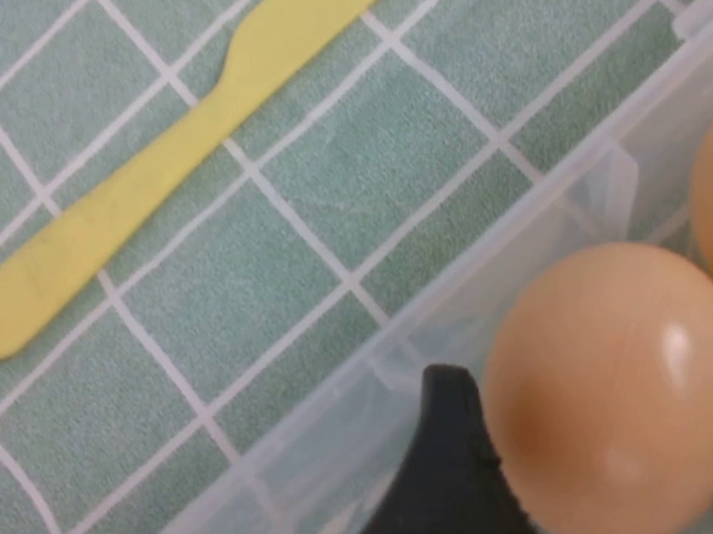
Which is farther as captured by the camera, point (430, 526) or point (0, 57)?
point (0, 57)

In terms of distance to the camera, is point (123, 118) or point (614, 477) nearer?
point (614, 477)

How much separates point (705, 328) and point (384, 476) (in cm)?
7.4

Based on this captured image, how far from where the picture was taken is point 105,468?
0.580ft

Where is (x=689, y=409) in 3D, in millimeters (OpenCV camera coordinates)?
(49, 21, 107)

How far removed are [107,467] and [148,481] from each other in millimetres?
12

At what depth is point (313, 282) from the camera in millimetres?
169

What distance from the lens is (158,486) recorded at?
17.2 cm

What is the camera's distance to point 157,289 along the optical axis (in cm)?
18.2

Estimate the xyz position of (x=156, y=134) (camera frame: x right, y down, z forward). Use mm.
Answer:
(-51, -34, 187)

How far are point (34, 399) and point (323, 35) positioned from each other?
0.12 m

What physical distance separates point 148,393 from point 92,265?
35mm

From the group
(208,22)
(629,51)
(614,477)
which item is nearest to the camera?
(614,477)

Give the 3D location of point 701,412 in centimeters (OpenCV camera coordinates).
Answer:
(5.0, 2.1, 10.8)

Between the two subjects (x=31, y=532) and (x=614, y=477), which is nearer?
(x=614, y=477)

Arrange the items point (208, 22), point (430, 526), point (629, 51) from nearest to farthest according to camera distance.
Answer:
point (430, 526), point (629, 51), point (208, 22)

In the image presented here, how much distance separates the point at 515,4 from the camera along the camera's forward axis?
0.548ft

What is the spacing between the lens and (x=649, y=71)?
0.509 ft

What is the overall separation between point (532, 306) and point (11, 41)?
0.17 m

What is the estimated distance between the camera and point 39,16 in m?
0.21

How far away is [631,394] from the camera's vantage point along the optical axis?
0.11 m

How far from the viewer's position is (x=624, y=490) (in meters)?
0.11

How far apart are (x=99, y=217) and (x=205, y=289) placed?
3.4cm
